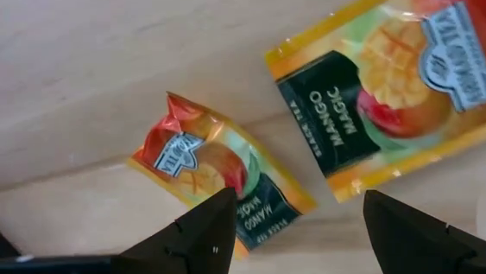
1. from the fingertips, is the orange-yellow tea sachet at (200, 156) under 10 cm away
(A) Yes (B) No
A
